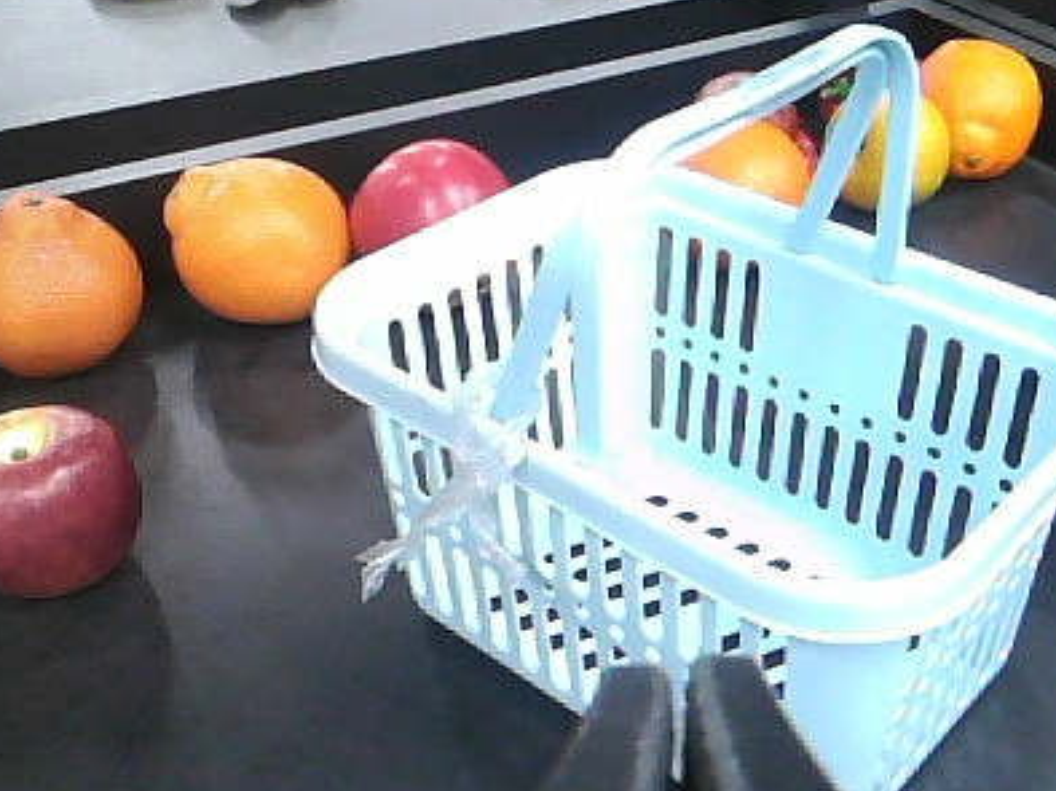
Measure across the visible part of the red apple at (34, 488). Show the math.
Actual size ≈ 8.3 cm
Opposite edges: (9, 411), (69, 592)
Size in the image = √((69 − 9)² + (592 − 411)²) = 191 px
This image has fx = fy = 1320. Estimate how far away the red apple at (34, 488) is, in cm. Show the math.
Depth = focal length × actual size ÷ size in the image = 1320 × 8.3 ÷ 191 = 57.4 cm
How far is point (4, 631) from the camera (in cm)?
56.9
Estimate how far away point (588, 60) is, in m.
1.01
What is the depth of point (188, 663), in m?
0.56
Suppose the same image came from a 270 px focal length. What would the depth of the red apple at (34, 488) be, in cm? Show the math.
Depth = focal length × actual size ÷ size in the image = 270 × 8.3 ÷ 191 = 11.7 cm
